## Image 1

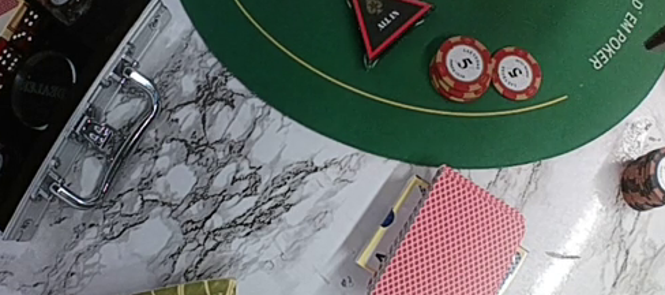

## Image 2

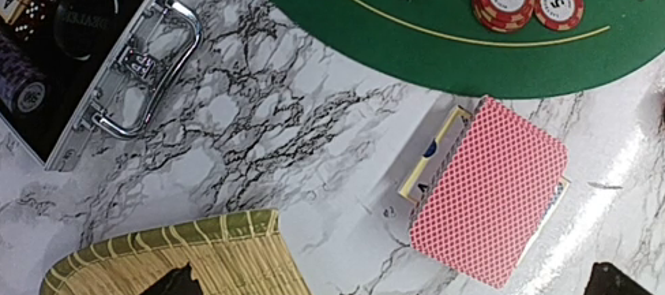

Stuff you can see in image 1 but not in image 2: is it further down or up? up
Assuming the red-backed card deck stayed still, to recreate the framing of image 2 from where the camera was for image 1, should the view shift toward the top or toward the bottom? toward the bottom
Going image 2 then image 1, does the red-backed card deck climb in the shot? no
